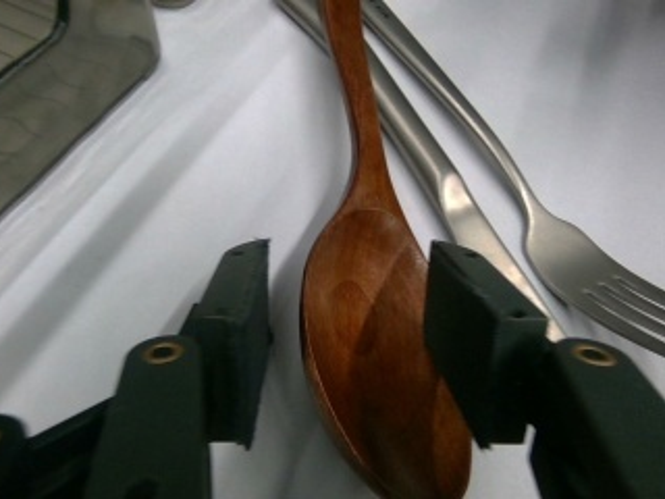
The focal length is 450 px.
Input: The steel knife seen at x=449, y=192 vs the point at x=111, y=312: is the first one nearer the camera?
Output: No
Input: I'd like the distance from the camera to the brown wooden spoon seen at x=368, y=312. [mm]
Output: 90 millimetres
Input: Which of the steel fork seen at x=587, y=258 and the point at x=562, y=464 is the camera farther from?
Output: The steel fork seen at x=587, y=258
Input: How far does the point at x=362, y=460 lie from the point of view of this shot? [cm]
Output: 7.7 centimetres
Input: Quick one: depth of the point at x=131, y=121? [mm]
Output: 135 millimetres
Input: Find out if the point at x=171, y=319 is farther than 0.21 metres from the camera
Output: No
